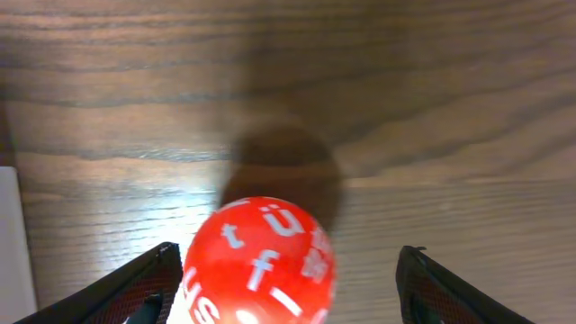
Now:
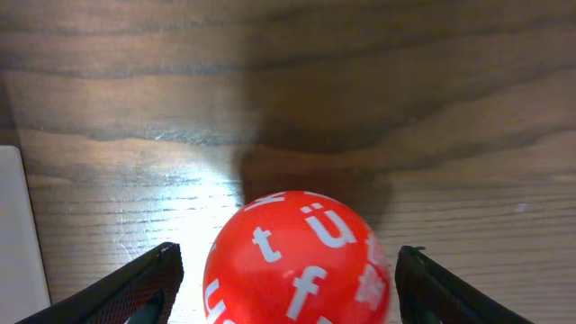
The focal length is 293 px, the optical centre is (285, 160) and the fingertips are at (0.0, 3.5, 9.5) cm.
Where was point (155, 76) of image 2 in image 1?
[140, 105]
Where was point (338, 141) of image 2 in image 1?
[296, 156]
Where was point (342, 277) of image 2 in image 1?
[291, 258]
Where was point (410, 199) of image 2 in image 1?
[359, 202]
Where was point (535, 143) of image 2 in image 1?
[451, 153]
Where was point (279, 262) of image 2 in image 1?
[242, 248]
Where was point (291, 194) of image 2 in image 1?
[254, 199]
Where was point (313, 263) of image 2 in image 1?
[269, 247]
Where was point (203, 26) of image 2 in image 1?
[181, 64]
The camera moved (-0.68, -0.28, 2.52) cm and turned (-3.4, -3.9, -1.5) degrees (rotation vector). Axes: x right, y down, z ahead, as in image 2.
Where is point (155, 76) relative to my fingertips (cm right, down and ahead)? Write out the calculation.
Same point in image 1: (140, 105)
Lens distortion: small
Corrected for the turn = (140, 105) rotated by (3.4, 3.9, 1.5) degrees = (164, 85)
Disparity in x = 164 - 155 = 9 px, too small to triangulate
Depth ≈ 12.0 cm
Right of the camera = (x - centre x) * depth / focal length = (155 - 285) * 12.0 / 293 = -5.3 cm
Down from the camera = (y - centre y) * depth / focal length = (76 - 160) * 12.0 / 293 = -3.4 cm
Offset = (right, down, depth) - fingertips = (-5.3, -3.4, 12.0) - (0.0, 3.5, 9.5) = (-5.3, -6.9, 2.5) cm
If I closed now, would that point be between the fingertips? no
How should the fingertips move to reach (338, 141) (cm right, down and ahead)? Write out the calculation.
Same point in image 1: (296, 156)
Lens distortion: small
Corrected for the turn = (296, 156) rotated by (3.4, 3.9, 1.5) degrees = (316, 139)
Disparity in x = 316 - 338 = -22 px
Pixels from centre = 316 - 285 = 31 px
Depth = (focal length * move right - pixels from centre * move ahead) / disparity = (293 * (-0.68) - 31 * 2.52) / (-22) = (-199.24 - 78.12) / (-22) = -277.36 / (-22) = 12.6 cm
Right of the camera = (x - centre x) * depth / focal length = (338 - 285) * 12.6 / 293 = 2.3 cm
Down from the camera = (y - centre y) * depth / focal length = (141 - 160) * 12.6 / 293 = -0.8 cm
Offset = (right, down, depth) - fingertips = (2.3, -0.8, 12.6) - (0.0, 3.5, 9.5) = (2.3, -4.3, 3.1) cm
If I closed now, would that point be between the fingertips? no
